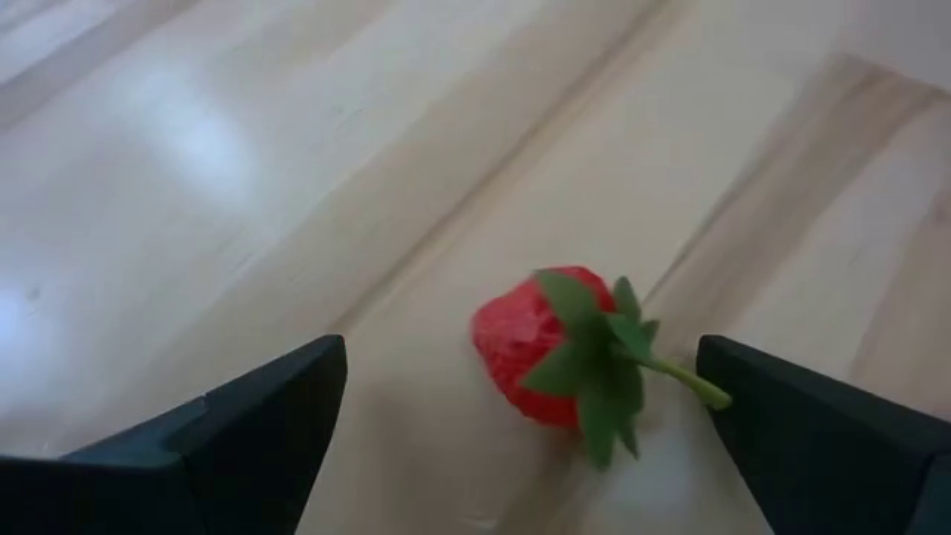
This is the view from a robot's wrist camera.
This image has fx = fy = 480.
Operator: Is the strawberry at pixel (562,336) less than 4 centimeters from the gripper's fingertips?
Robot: Yes.
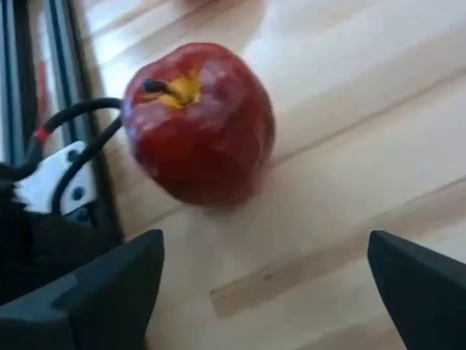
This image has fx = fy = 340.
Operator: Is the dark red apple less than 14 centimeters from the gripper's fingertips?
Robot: Yes.
